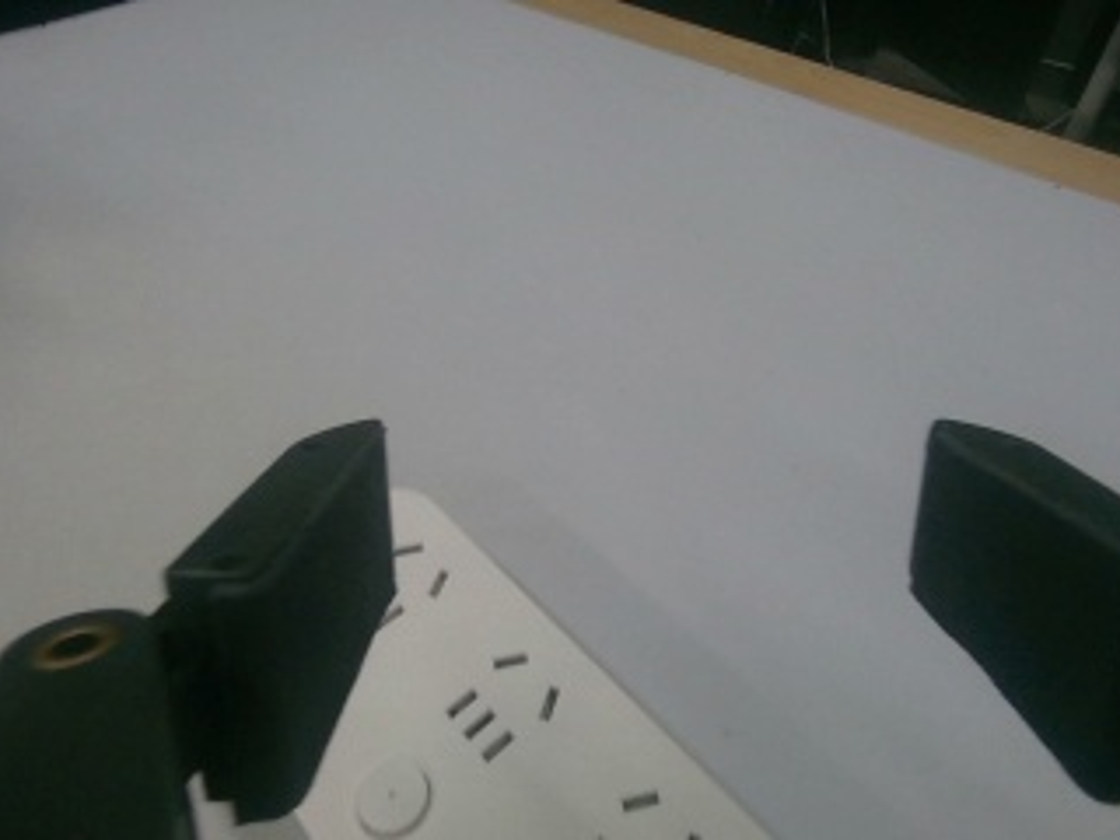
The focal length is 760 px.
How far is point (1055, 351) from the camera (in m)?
0.290
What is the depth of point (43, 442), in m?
0.261
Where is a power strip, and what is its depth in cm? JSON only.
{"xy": [495, 743], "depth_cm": 16.4}
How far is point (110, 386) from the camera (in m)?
0.280
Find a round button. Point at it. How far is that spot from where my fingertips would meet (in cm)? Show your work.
Where the fingertips would meet: pixel (629, 478), depth: about 11.2 cm
Round button: pixel (393, 796), depth: about 15.6 cm
Forward = object depth - fingertip depth = 15.6 - 11.2 = 4.4 cm
Right of the fingertips: about -4.5 cm
Down from the fingertips: about 6.9 cm
Straight-line distance = sqrt(forward^2 + right^2 + down^2) = sqrt(4.4^2 + (-4.5)^2 + 6.9^2) = 9.3 cm
